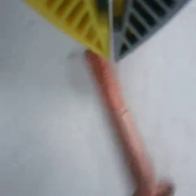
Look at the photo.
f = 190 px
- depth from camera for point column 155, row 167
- 15.5 cm
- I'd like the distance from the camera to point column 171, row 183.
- 15.1 cm
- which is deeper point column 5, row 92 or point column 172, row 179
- point column 5, row 92
